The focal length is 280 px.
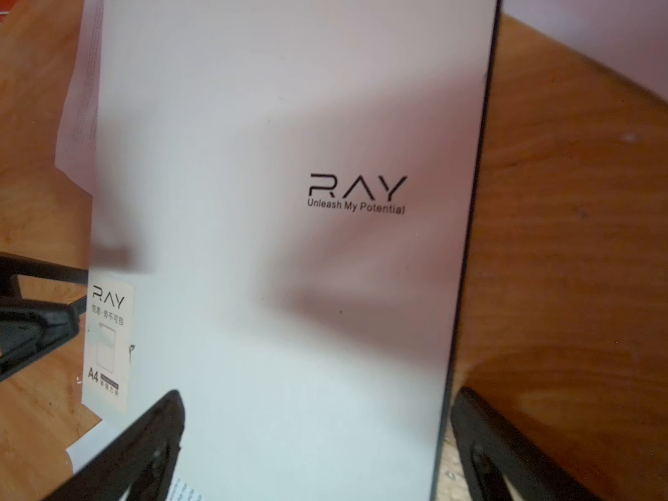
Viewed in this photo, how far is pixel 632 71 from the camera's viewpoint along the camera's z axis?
0.256ft

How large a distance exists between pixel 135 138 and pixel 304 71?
0.467 feet

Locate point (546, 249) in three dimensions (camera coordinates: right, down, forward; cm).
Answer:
(6.4, 0.0, 8.8)

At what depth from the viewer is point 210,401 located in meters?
0.157

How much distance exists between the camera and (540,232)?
88mm

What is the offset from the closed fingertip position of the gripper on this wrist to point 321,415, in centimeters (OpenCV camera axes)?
(-0.1, 2.0, 3.0)

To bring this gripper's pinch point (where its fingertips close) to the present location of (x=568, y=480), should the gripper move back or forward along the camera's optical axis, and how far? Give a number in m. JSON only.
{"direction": "back", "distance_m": 0.033}

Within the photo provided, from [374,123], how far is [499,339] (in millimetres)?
85

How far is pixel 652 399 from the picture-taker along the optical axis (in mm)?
78

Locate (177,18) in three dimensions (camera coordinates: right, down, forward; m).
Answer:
(-0.098, -0.136, 0.168)

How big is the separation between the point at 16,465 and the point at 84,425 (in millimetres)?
239

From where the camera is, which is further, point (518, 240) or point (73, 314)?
point (73, 314)

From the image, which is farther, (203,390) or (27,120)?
(27,120)

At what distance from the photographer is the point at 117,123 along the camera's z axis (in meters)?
0.205

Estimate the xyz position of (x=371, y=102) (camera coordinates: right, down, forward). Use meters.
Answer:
(0.015, -0.055, 0.112)

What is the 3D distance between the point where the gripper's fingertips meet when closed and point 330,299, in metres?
0.039

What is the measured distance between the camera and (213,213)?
0.498ft

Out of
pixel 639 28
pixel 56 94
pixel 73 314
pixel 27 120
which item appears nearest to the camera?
pixel 639 28

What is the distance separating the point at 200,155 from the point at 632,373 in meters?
0.193

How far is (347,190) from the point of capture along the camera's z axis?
0.117m

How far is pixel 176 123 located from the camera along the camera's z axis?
0.549ft

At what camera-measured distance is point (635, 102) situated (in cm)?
7.8

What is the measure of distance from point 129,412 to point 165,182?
0.156 meters

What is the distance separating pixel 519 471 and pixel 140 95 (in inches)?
10.29

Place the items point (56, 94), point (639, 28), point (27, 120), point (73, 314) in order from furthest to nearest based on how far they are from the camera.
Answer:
point (27, 120) > point (56, 94) > point (73, 314) > point (639, 28)

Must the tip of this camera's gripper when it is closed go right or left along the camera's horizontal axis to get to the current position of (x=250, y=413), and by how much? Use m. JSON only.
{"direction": "left", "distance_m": 0.038}

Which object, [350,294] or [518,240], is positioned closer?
[518,240]
